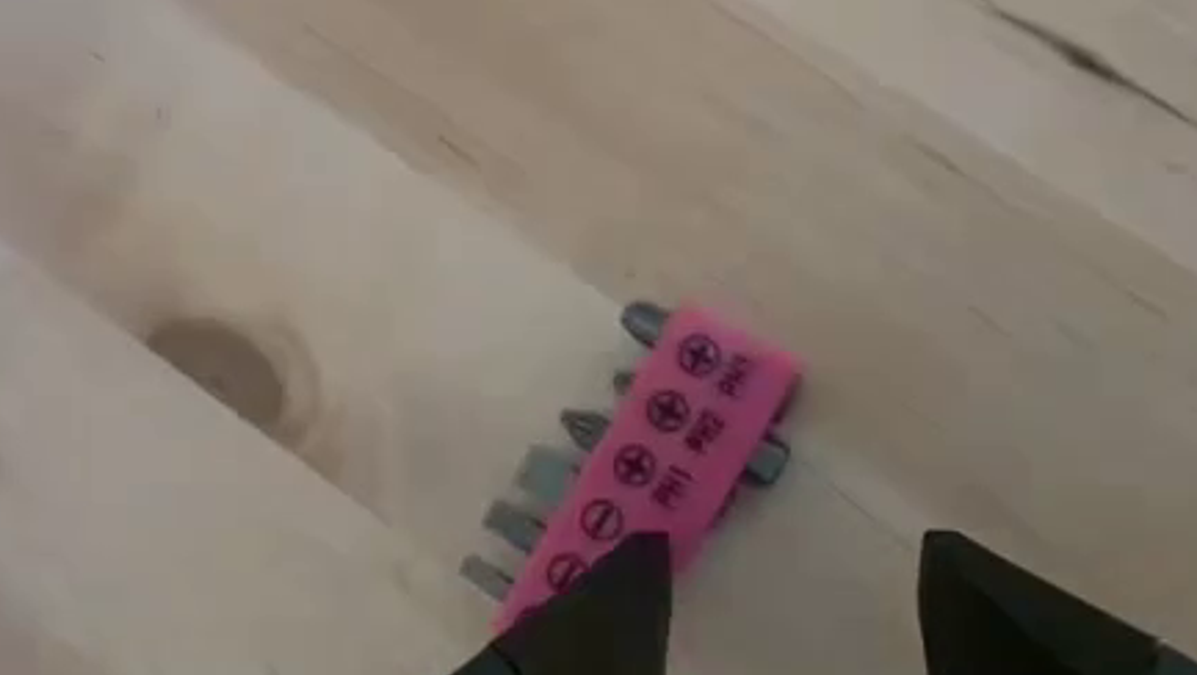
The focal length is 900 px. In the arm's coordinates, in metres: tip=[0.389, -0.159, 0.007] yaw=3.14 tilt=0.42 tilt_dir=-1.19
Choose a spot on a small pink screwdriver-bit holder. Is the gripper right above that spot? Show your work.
Small pink screwdriver-bit holder: pixel (717, 377)
Where the gripper would land: (798, 554)
Offset right in the image ≈ -0.010 m
Offset up in the image ≈ 0.023 m
Image right, in the arm's axes = (cos(yaw), sin(yaw)) = (cos(3.14), sin(3.14)) = (-1.000, 0.002)
Image up, in the arm's axes = (-sin(yaw), cos(yaw)) = (-0.002, -1.000)
Move = offset right × image right + offset up × image up = -0.010 × (-1.000, 0.002) + 0.023 × (-0.002, -1.000) = (0.010, -0.023) m
New position = tip + move = (0.389, -0.159) + (0.010, -0.023) = (0.399, -0.182) m
Length of the move = √(0.010² + (-0.023)²) = 0.025 m
Lined up (within 0.02 m)? 0.025 ≥ 0.02, so no
